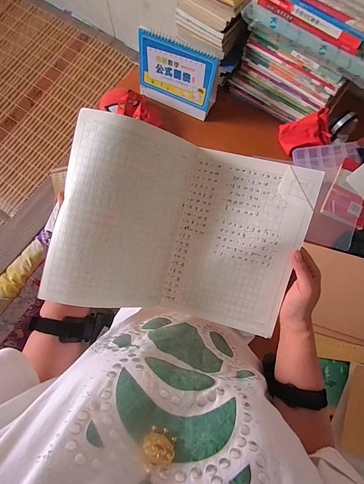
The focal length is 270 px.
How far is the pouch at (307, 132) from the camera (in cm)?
70.8
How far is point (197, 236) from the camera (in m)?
0.365
